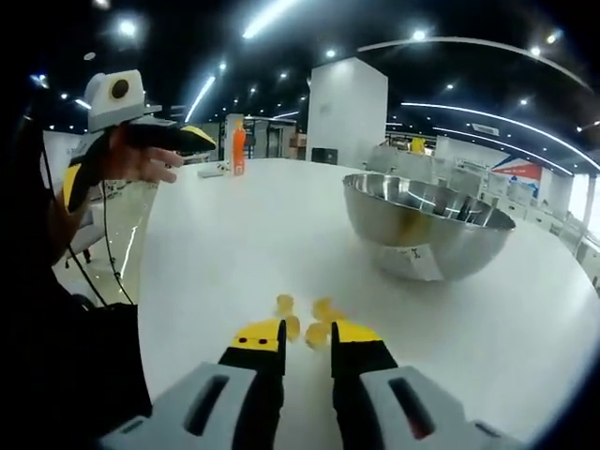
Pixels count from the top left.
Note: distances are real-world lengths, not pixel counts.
I'd like to know the distance between the point at (325, 133) and the point at (360, 165). Roughly is fine.
Answer: 3 feet
Would you say the point at (384, 157) lies more than 3.8 feet from where the camera is?
Answer: yes
I want to know how far the point at (355, 139) is from the camera. Roughly is fine.
Answer: 9 feet
